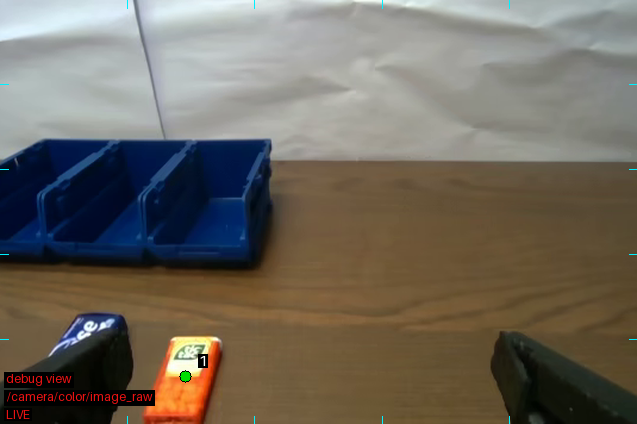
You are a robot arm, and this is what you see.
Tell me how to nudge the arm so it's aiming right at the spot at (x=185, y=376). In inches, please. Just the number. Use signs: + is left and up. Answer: (4, -6)
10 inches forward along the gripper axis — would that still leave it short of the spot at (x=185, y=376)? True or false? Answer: false
